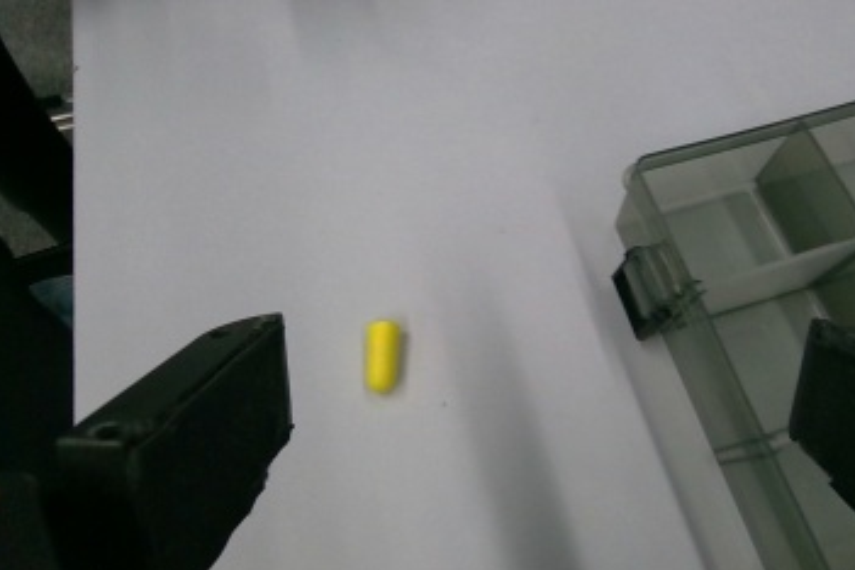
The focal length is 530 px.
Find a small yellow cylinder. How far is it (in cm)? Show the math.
Pixel: (381, 330)
Edges: (383, 322), (383, 393)
Size in the image = 393 - 322 = 71 px
Real size ~ 2.5 cm
Depth = focal length * real size / size in the image = 530 * 2.5 / 71 = 18.7 cm
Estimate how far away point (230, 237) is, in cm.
22.1
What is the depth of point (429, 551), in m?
0.173
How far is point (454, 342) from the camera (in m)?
0.200
